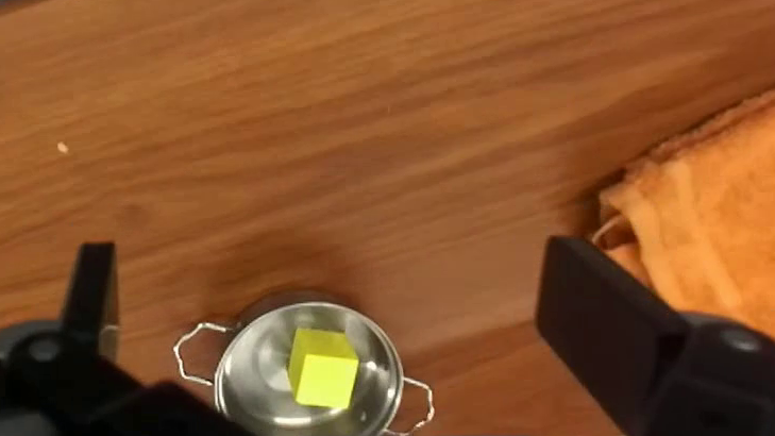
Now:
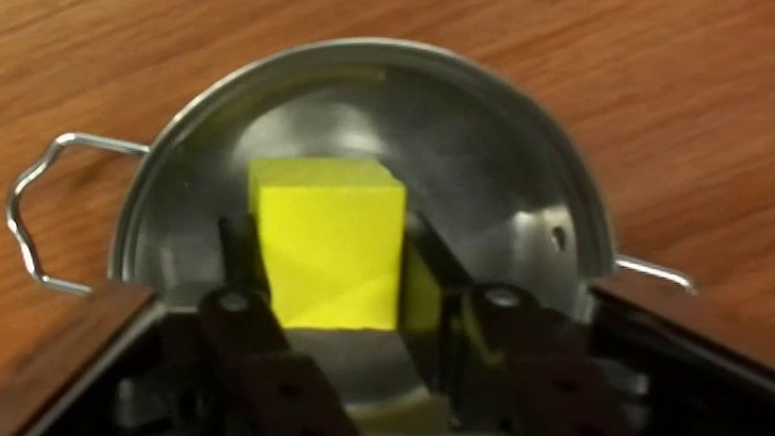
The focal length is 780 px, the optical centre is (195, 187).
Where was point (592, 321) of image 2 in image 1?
on the gripper
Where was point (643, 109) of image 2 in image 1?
[429, 316]
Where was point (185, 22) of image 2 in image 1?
[247, 269]
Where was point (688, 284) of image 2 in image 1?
[441, 384]
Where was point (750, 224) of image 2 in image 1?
[466, 362]
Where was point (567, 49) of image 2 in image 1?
[401, 292]
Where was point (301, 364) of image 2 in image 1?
on the gripper
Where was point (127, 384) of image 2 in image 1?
on the gripper
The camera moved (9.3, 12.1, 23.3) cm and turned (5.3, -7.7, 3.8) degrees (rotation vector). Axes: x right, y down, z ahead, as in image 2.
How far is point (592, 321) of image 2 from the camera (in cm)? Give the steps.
Match in image 1: it moves with the camera, so can't triangulate
Depth ≈ 12.8 cm
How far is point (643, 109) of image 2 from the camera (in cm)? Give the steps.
Match in image 1: (429, 316)
Lens distortion: small
With the camera's turn undone = (429, 316) rotated by (-5.3, 7.7, -3.8) degrees = (566, 380)
Shift in y = 380 − 109 = 271 px
Pixels from centre = 380 − 187 = 193 px
Depth = (focal length × move down − pixels from centre × move ahead) / shift = (780 × 12.1 − 193 × 23.3) / 271 = (9438 − 4496.9) / 271 = 4941.1 / 271 = 18.2 cm
